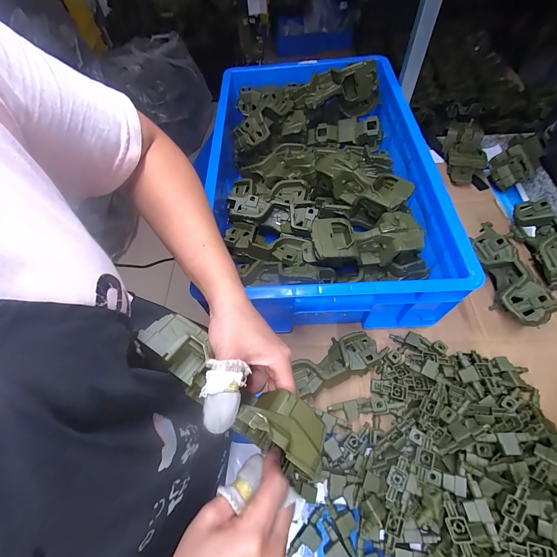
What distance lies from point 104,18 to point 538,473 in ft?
9.944

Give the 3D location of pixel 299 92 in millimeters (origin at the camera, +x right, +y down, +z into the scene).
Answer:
(48, -430, 677)

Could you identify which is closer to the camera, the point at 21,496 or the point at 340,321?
the point at 21,496

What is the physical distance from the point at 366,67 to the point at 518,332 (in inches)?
23.17

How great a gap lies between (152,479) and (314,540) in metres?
0.284

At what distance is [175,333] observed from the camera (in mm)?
248

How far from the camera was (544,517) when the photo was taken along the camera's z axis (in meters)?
0.318

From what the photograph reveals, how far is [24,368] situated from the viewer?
0.450ft

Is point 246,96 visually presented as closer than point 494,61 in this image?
Yes

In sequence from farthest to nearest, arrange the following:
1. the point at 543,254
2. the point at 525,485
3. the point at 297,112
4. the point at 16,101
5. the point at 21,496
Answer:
the point at 297,112, the point at 543,254, the point at 525,485, the point at 16,101, the point at 21,496

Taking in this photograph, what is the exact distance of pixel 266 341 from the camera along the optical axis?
0.803ft

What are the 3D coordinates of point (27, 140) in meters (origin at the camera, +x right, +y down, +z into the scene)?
(-0.162, -0.089, 0.189)

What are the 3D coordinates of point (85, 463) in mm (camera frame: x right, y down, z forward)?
(-101, 97, 153)

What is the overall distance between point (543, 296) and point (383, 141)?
0.455 metres

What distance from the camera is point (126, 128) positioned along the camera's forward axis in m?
0.263

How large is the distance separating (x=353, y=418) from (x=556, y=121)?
79.1 cm

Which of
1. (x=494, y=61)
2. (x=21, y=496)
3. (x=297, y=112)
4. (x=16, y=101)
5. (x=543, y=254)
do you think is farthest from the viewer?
(x=494, y=61)

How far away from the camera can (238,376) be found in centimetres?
22.1

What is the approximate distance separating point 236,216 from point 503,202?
23.11 inches

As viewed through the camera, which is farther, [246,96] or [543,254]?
[246,96]

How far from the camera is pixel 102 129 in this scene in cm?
24.0

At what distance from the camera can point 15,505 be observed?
12.5 centimetres

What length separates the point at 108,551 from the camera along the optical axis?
0.172 metres
